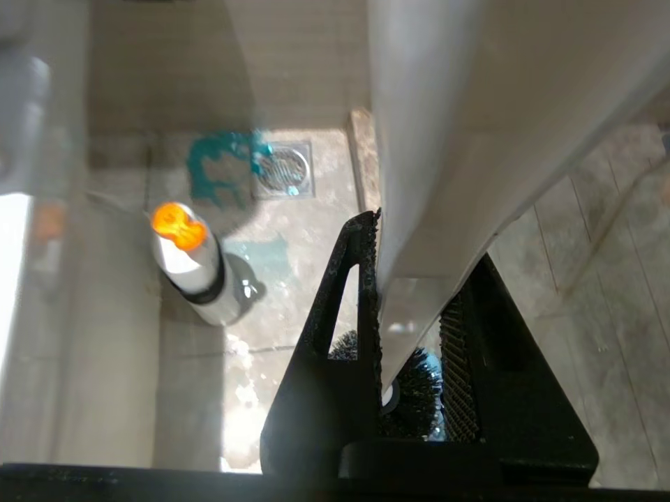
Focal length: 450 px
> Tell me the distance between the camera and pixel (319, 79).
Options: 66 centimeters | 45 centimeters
66 centimeters
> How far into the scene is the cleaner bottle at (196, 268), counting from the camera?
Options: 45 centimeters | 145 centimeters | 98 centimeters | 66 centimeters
45 centimeters
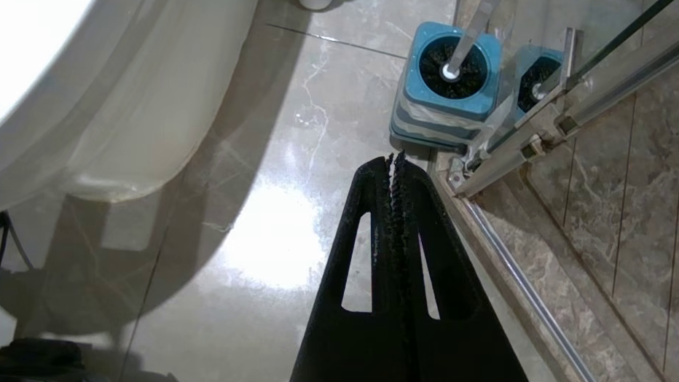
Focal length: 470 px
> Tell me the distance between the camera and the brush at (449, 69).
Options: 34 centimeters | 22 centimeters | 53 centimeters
53 centimeters
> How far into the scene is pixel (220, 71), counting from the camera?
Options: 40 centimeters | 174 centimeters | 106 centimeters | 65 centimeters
65 centimeters
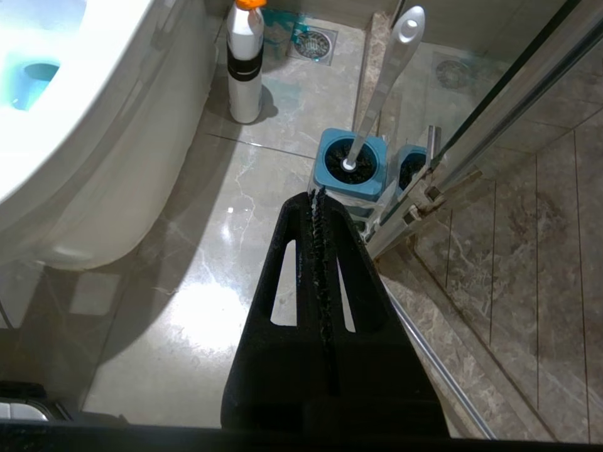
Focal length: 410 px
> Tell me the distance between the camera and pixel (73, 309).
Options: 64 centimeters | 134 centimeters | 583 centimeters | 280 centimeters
64 centimeters
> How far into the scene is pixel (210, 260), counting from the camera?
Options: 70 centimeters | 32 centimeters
70 centimeters
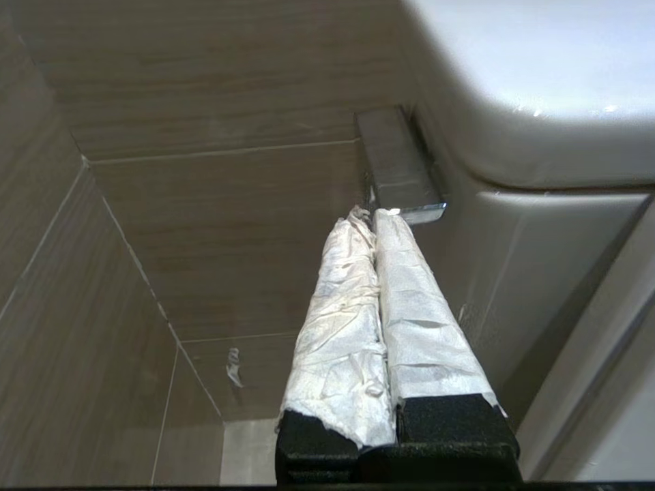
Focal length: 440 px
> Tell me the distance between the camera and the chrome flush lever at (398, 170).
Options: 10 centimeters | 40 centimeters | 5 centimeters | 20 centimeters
20 centimeters
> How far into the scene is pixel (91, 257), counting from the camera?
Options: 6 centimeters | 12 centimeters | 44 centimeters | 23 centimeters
44 centimeters
